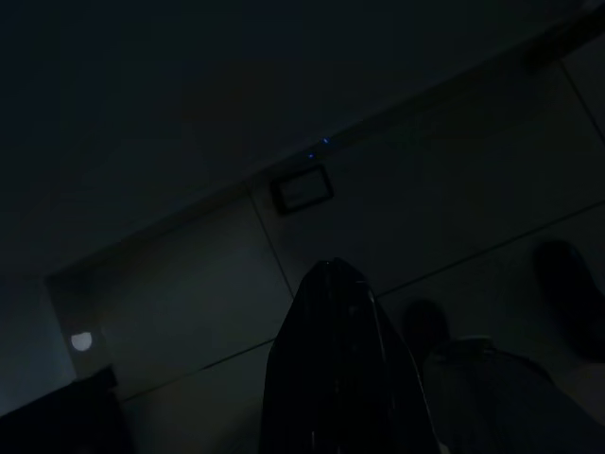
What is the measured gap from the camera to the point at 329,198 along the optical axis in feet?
2.162

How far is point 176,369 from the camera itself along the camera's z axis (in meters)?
0.696

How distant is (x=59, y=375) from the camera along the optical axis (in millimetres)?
629

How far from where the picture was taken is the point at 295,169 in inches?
25.93

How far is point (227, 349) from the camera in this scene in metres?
0.681

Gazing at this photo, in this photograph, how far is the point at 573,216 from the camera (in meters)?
0.607

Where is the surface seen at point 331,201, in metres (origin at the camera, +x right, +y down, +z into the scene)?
(0.051, -0.044, 0.658)

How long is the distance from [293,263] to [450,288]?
0.267 metres

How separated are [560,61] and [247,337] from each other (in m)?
0.710

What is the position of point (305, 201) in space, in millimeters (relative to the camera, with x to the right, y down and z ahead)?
(7, -44, 663)

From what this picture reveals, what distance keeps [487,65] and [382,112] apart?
179 millimetres

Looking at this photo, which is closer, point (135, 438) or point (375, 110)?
point (375, 110)

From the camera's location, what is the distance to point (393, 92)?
0.519 meters

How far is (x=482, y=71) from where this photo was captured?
0.586m

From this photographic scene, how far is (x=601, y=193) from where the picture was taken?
1.971 ft

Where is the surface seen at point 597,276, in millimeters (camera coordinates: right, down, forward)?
(475, 79, 598)

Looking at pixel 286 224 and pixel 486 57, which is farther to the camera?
pixel 286 224

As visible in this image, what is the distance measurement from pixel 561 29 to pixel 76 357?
93.5 centimetres

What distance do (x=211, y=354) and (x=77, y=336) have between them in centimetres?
24.1

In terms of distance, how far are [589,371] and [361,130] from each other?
525 mm

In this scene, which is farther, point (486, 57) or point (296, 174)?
point (296, 174)
